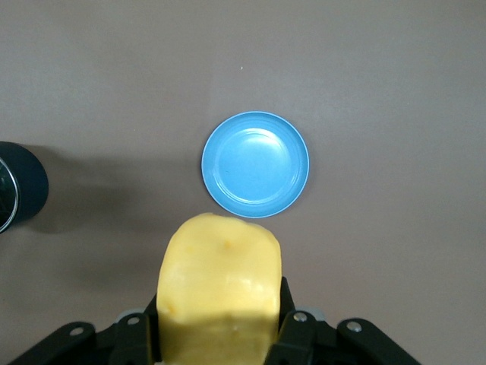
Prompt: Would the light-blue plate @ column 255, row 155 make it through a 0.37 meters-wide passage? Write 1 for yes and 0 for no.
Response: 1

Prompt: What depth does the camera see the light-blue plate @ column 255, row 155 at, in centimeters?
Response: 55.5 centimeters.

